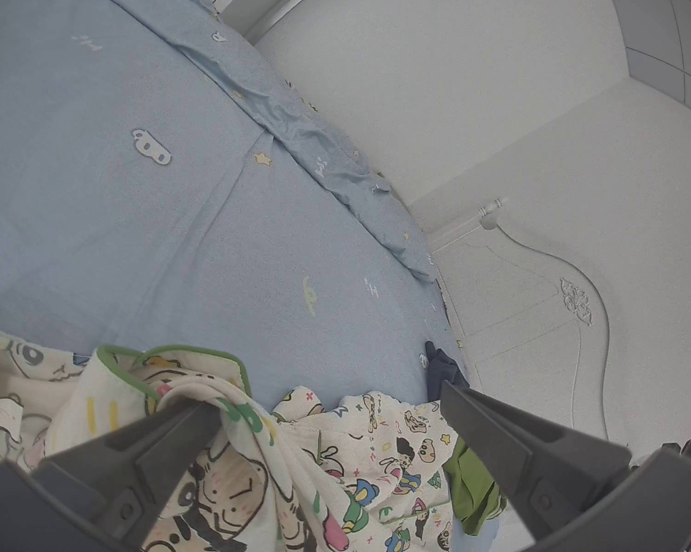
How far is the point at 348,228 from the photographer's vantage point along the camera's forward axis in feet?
1.70

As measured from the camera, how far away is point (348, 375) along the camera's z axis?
280 mm

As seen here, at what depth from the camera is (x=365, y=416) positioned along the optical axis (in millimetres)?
224

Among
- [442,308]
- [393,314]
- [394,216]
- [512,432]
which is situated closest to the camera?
[512,432]

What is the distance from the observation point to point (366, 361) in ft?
1.08

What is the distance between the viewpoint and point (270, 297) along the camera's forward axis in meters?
0.24

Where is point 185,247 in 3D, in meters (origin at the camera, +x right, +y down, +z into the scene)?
(-0.134, -0.024, 0.176)

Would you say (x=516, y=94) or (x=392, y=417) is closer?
(x=392, y=417)

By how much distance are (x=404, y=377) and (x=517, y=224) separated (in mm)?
1139

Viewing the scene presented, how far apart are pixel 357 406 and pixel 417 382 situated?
0.27 meters

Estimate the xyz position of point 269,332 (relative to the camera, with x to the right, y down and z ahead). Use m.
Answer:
(-0.070, 0.053, 0.214)

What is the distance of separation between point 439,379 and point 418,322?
0.600ft

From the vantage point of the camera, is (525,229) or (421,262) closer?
(421,262)

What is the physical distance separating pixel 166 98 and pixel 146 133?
0.10m

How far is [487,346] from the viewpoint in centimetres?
92.4

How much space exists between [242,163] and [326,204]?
208 mm

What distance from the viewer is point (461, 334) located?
1.03 metres

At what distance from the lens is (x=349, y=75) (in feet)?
3.65

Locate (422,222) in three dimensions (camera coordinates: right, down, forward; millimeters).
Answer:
(545, -372, 1619)

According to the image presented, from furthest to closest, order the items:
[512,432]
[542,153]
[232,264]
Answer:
[542,153] > [232,264] > [512,432]

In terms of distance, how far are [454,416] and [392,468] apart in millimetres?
162

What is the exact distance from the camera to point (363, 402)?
0.24m

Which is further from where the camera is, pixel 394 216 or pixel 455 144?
pixel 455 144
